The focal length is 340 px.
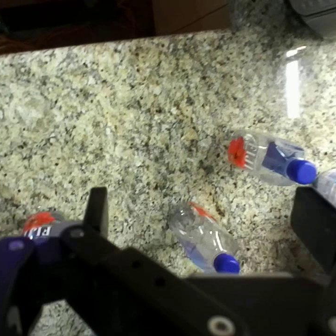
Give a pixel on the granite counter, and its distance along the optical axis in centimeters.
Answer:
(118, 130), 55.2 centimeters

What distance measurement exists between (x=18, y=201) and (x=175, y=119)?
0.291 m

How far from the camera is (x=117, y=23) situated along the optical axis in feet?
4.324

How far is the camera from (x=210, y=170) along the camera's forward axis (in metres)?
0.608

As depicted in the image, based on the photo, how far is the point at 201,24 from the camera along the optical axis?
29.56 inches

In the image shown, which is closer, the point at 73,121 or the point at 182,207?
the point at 73,121

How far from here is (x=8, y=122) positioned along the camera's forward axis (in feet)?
1.666

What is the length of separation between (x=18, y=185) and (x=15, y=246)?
47.4cm

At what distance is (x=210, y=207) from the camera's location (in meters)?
0.624

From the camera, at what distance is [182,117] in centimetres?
57.3

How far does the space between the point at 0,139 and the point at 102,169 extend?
16.6cm

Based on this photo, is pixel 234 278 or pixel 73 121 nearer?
pixel 234 278

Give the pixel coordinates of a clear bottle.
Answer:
(204, 238)

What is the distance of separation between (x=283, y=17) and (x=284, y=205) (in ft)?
1.074

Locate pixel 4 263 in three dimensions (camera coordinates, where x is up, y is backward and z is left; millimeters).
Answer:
(-28, -95, 47)

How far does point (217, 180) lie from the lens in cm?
61.5

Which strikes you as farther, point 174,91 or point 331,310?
point 174,91

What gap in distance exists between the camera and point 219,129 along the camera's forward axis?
0.594 meters

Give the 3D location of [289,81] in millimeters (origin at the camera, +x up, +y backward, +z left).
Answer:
(148, -604, -206)
